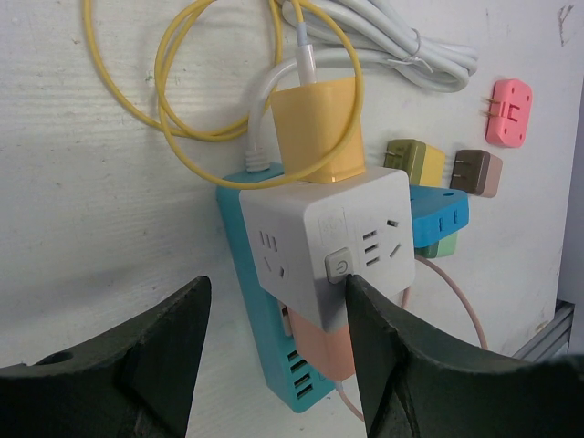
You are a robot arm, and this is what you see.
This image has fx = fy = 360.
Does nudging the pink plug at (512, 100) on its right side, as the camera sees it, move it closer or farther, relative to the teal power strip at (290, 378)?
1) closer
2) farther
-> 1)
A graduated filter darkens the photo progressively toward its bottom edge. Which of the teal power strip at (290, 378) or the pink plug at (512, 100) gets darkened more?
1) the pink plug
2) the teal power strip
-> 2)
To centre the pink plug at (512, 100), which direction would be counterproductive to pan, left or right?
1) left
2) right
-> 1)
